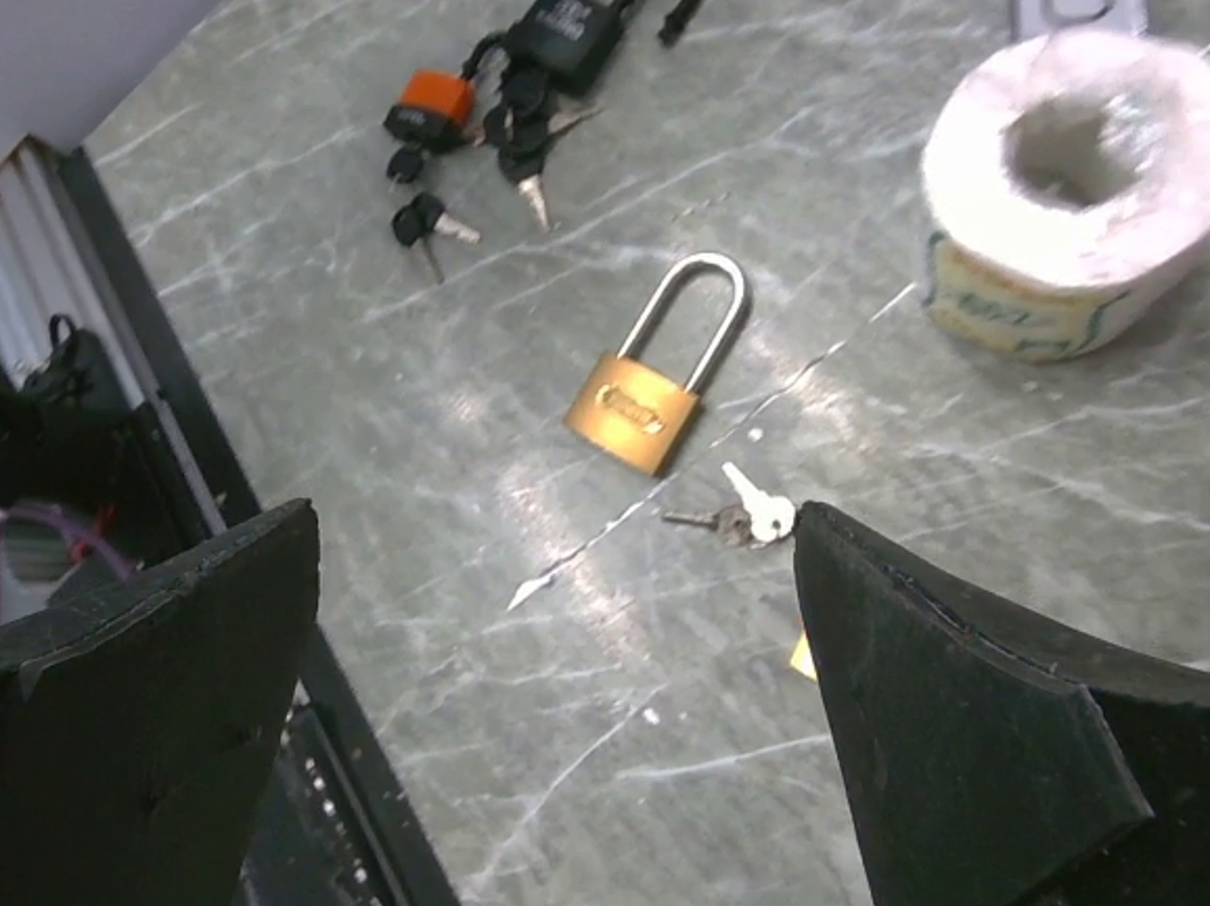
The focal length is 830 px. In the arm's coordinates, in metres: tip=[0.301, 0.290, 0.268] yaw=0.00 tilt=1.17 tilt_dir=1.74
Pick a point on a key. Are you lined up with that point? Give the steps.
Key: pixel (771, 511)
Spot straight below the gripper: (775, 591)
Gap right in the image ~ 0.000 m
Gap up in the image ~ 0.036 m
Image right, in the arm's axes = (cos(yaw), sin(yaw)) = (cos(0.00), sin(0.00)) = (1.000, 0.000)
Image up, in the arm's axes = (-sin(yaw), cos(yaw)) = (0.000, 1.000)
Move = gap right * image right + gap up * image up = 0.000 * (1.000, 0.000) + 0.036 * (0.000, 1.000) = (0.000, 0.036) m
New position = tip + move = (0.301, 0.290) + (0.000, 0.036) = (0.301, 0.326) m
Distance to move = sqrt(0.000**2 + 0.036**2) = 0.036 m
Lined up (within 0.02 m)? 0.036 >= 0.02, so no
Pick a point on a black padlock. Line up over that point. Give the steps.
Black padlock: pixel (572, 34)
Spot straight below the gripper: (775, 591)
Gap right in the image ~ -0.089 m
Gap up in the image ~ 0.302 m
Image right, in the arm's axes = (cos(yaw), sin(yaw)) = (cos(0.00), sin(0.00)) = (1.000, 0.000)
Image up, in the arm's axes = (-sin(yaw), cos(yaw)) = (0.000, 1.000)
Move = gap right * image right + gap up * image up = -0.089 * (1.000, 0.000) + 0.302 * (0.000, 1.000) = (-0.089, 0.302) m
New position = tip + move = (0.301, 0.290) + (-0.089, 0.302) = (0.212, 0.592) m
Distance to move = sqrt((-0.089)**2 + 0.302**2) = 0.315 m
Lined up already (within 0.02 m)? 0.315 >= 0.02, so no
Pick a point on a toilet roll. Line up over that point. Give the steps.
Toilet roll: pixel (1083, 155)
Spot straight below the gripper: (775, 591)
Gap right in the image ~ 0.129 m
Gap up in the image ~ 0.142 m
Image right, in the arm's axes = (cos(yaw), sin(yaw)) = (cos(0.00), sin(0.00)) = (1.000, 0.000)
Image up, in the arm's axes = (-sin(yaw), cos(yaw)) = (0.000, 1.000)
Move = gap right * image right + gap up * image up = 0.129 * (1.000, 0.000) + 0.142 * (0.000, 1.000) = (0.129, 0.142) m
New position = tip + move = (0.301, 0.290) + (0.129, 0.142) = (0.430, 0.432) m
Distance to move = sqrt(0.129**2 + 0.142**2) = 0.192 m
Lined up already (within 0.02 m)? 0.192 >= 0.02, so no
